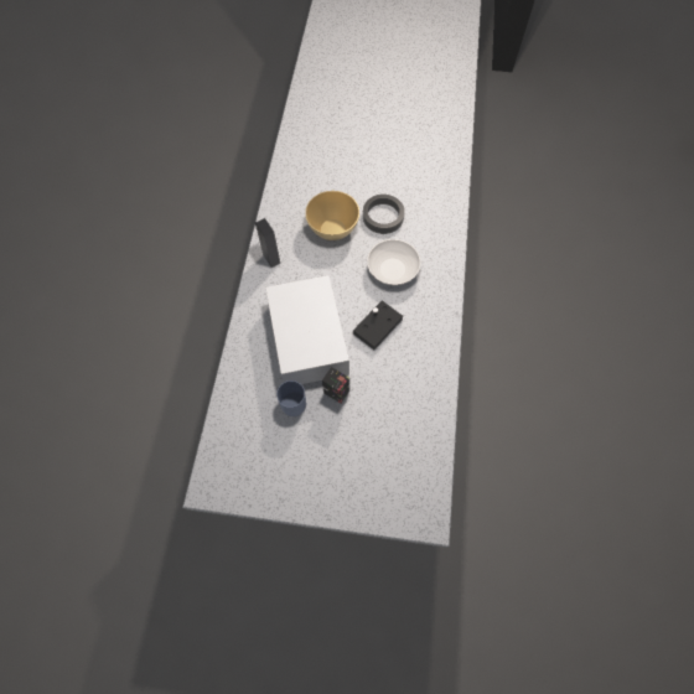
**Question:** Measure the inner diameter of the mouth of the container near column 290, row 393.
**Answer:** 53 mm

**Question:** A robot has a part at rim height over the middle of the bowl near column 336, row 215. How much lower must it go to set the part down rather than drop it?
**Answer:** 64 mm

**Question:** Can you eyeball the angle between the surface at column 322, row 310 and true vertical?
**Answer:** 90 deg

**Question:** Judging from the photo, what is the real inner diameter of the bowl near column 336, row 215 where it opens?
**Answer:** 120 mm

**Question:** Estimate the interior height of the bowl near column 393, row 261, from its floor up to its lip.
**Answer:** 33 mm

